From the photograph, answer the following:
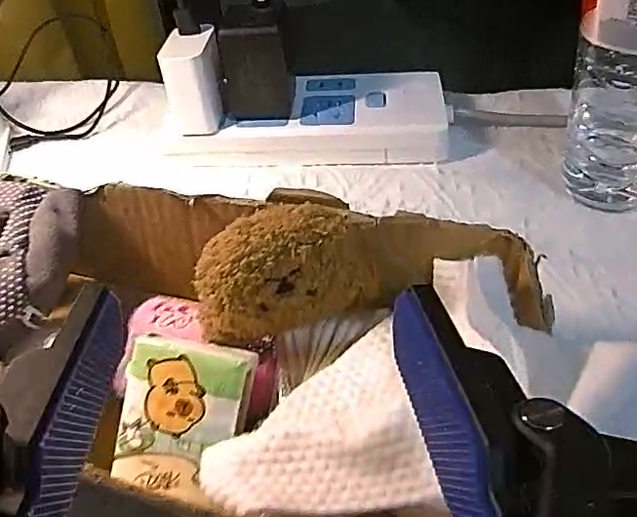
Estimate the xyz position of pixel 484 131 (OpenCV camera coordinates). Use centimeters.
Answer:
(11.4, -8.3, 39.3)

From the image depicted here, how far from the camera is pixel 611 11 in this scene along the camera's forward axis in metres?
0.247

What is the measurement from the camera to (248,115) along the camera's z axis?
0.373m

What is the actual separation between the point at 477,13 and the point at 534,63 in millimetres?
146

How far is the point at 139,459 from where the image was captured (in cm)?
21.6

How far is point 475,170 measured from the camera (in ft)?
1.206

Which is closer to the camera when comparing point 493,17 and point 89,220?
point 89,220

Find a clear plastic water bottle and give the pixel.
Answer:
(632, 19)

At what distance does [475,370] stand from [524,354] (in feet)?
0.290

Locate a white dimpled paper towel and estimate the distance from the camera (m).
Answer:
(330,453), 0.186 m

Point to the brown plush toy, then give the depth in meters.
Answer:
[281,267], 0.225 meters

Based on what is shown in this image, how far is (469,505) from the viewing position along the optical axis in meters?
0.081

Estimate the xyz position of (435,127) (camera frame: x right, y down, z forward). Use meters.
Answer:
(0.074, -0.079, 0.362)

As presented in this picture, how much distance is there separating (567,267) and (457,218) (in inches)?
2.80

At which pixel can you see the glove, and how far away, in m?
(3, 272), 0.236 m

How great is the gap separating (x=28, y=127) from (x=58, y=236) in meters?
0.204

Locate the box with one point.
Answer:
[509,253]

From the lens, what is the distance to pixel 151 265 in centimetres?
29.6

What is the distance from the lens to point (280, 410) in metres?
0.211

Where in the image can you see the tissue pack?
(179,404)

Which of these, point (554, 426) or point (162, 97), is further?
point (162, 97)

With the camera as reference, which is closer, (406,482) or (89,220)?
(406,482)

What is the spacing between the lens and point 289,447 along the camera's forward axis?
0.193m
